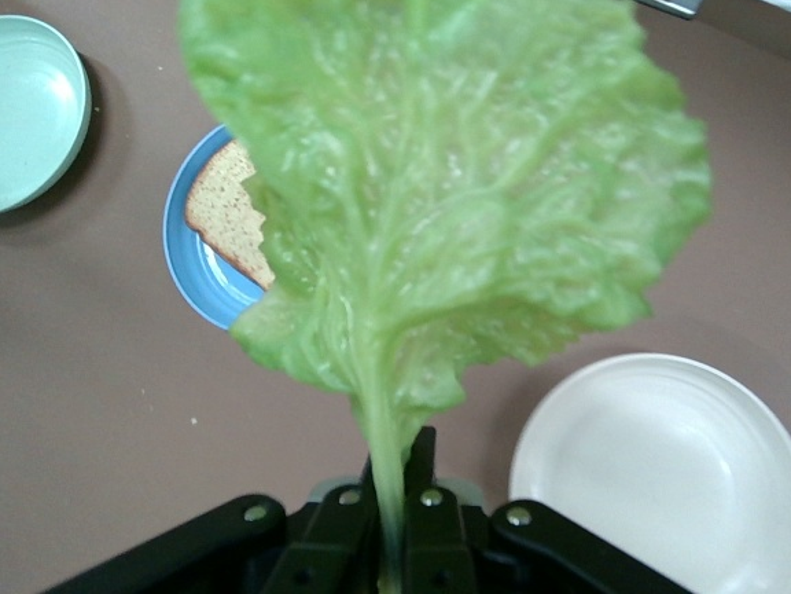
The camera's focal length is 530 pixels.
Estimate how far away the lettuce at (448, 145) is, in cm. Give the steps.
Physical size ~ 9.1 cm
Endpoints: (273, 272), (632, 13)
Size in pixels = sqrt((632 - 273)**2 + (272 - 13)**2) = 443 px
Depth = focal length * physical size / size in pixels = 530 * 9.1 / 443 = 10.9 cm
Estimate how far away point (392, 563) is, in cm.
11.9
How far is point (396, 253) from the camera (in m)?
0.11
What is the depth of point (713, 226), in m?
0.41
